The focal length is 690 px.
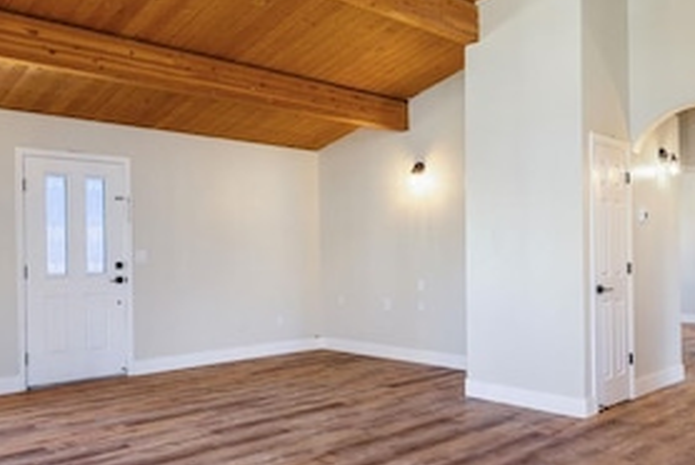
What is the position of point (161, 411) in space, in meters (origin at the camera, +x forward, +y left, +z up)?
(5.57, 1.47, -1.43)

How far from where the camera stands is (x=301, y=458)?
4254 millimetres

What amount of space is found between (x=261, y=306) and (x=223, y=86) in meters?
3.05

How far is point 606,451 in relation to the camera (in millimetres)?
4284

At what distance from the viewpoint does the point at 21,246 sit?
21.3ft

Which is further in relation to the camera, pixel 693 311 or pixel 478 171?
pixel 693 311

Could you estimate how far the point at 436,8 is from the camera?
5486 mm

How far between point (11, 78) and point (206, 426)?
3.28 meters

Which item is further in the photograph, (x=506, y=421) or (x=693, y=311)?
(x=693, y=311)

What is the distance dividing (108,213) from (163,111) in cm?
117

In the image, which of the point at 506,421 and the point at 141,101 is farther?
the point at 141,101

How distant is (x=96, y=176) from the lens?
6.97 m

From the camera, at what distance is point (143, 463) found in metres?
4.24

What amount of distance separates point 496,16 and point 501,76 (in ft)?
1.64

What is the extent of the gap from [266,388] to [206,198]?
2440mm

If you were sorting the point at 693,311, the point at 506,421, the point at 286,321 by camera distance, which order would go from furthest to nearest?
the point at 693,311, the point at 286,321, the point at 506,421

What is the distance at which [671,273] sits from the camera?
21.1ft

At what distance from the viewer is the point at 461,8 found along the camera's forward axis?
570 cm

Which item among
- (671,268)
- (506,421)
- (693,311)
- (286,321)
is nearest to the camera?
(506,421)

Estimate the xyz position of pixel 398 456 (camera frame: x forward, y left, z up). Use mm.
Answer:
(4260, -327, -1388)

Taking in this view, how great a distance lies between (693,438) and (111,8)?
5028 millimetres

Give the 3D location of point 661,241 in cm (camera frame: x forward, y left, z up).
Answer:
(635, -294, -8)

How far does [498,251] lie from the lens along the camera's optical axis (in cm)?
572
